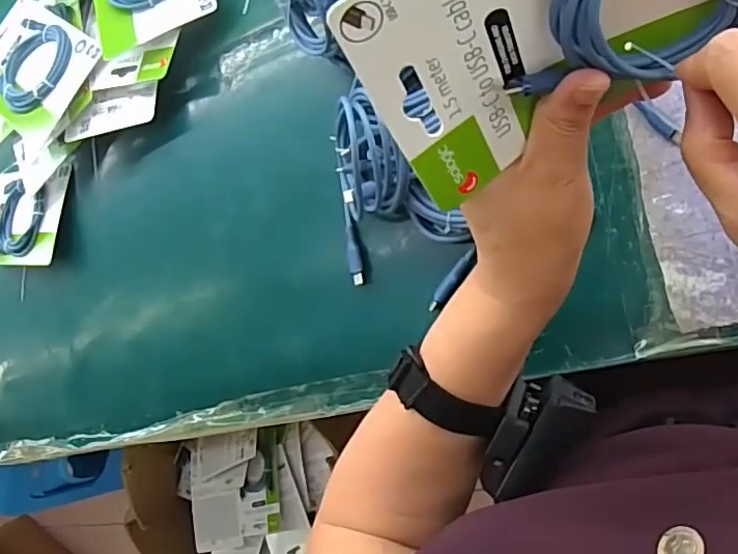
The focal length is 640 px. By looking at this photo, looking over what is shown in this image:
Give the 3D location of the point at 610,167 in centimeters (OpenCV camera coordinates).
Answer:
(14.1, -6.9, 36.1)

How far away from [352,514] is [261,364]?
6.58 inches

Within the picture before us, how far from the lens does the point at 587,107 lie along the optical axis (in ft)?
0.726

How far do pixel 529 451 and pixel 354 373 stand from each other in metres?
0.166

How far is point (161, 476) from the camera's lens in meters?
1.067

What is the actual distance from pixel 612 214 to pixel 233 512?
862 millimetres

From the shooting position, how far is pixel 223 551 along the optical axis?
39.99 inches

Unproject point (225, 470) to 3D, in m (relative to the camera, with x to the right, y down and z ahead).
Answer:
(-0.251, 0.304, 1.008)

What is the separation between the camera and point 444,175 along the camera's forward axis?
0.768 feet

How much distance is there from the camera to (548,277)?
0.859 ft

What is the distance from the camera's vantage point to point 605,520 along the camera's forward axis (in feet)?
0.750

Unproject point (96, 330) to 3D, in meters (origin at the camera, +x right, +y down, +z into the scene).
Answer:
(-0.269, 0.041, 0.579)

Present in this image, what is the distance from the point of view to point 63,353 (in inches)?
23.92

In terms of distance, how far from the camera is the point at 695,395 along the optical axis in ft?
1.146

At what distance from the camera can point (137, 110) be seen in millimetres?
507
